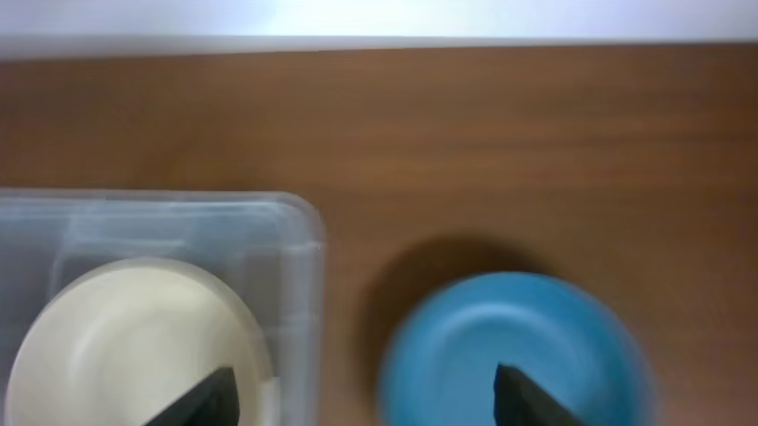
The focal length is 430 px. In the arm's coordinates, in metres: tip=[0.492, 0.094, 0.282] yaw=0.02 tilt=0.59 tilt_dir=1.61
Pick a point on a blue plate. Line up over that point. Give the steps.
Blue plate: pixel (522, 320)
Where the gripper would land: (364, 325)
Gap right in the picture: about 0.138 m
Gap up in the picture: about 0.006 m
Picture right, in the arm's axes = (cos(yaw), sin(yaw)) = (cos(0.02), sin(0.02)) = (1.000, 0.020)
Picture up, in the arm's axes = (-sin(yaw), cos(yaw)) = (-0.020, 1.000)
Move = gap right * picture right + gap up * picture up = 0.138 * (1.000, 0.020) + 0.006 * (-0.020, 1.000) = (0.138, 0.009) m
Goal = tip + move = (0.492, 0.094) + (0.138, 0.009) = (0.630, 0.103) m
Length of the move = sqrt(0.138^2 + 0.009^2) = 0.138 m
Lined up to begin with (within 0.02 m)? 0.138 >= 0.02, so no
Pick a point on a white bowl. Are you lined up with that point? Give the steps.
White bowl: pixel (146, 324)
Where the gripper would land: (364, 325)
Gap right in the picture: about -0.181 m
Gap up in the picture: about 0.002 m
Picture right, in the arm's axes = (cos(yaw), sin(yaw)) = (cos(0.02), sin(0.02)) = (1.000, 0.020)
Picture up, in the arm's axes = (-sin(yaw), cos(yaw)) = (-0.020, 1.000)
Move = gap right * picture right + gap up * picture up = -0.181 * (1.000, 0.020) + 0.002 * (-0.020, 1.000) = (-0.181, -0.002) m
Goal = tip + move = (0.492, 0.094) + (-0.181, -0.002) = (0.311, 0.092) m
Length of the move = sqrt((-0.181)^2 + (-0.002)^2) = 0.181 m
Lined up (within 0.02 m)? 0.181 >= 0.02, so no
